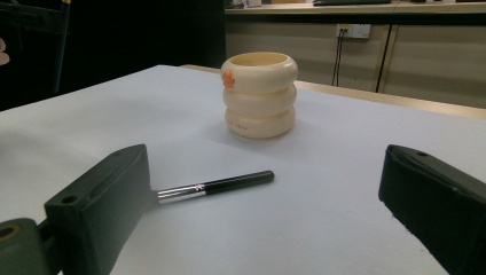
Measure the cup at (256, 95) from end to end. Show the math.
Physical size ≈ 9.5 cm
Edge pixels: (224, 95), (296, 95)
Size in pixels = 296 - 224 = 72 px
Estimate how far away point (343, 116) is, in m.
0.388
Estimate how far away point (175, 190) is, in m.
0.248
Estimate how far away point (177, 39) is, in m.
1.446
